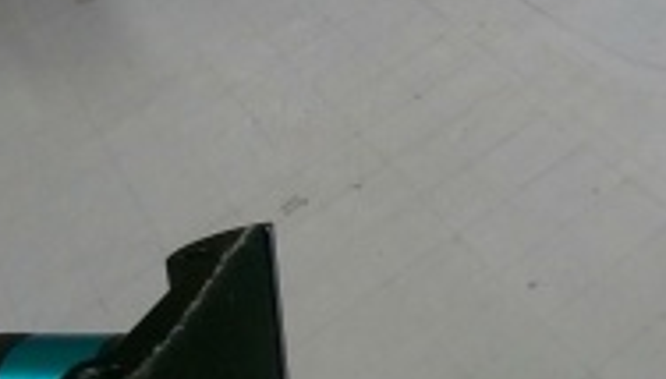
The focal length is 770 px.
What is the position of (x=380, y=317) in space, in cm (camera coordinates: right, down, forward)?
(1.3, 3.5, 20.8)

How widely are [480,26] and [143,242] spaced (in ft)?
0.448

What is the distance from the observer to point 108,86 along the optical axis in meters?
0.328

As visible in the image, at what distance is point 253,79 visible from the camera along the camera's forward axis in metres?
0.300

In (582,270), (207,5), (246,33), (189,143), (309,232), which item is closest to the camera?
(582,270)

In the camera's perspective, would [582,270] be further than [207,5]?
No

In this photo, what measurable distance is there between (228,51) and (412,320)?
156 mm

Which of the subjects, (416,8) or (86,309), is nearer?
(86,309)

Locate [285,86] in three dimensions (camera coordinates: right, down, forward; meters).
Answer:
(-0.016, -0.037, 0.290)

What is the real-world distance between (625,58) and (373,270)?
108 millimetres

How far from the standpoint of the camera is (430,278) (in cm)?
21.1

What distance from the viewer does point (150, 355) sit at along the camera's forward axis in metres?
0.075

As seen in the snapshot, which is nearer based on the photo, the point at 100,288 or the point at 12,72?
the point at 100,288

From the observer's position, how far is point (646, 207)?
0.201 metres

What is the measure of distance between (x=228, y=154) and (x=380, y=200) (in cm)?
6.4

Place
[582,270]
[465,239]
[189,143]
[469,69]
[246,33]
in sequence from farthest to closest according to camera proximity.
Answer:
1. [246,33]
2. [189,143]
3. [469,69]
4. [465,239]
5. [582,270]

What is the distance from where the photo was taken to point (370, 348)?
7.98 inches

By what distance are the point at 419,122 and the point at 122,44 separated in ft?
0.494

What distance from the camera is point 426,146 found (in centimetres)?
24.5

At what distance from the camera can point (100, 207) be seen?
28.0cm

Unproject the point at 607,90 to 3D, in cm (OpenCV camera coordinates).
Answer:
(8.6, -3.2, 23.4)

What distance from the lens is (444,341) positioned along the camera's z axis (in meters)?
0.196

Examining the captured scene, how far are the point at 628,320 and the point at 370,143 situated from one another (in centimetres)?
10.7
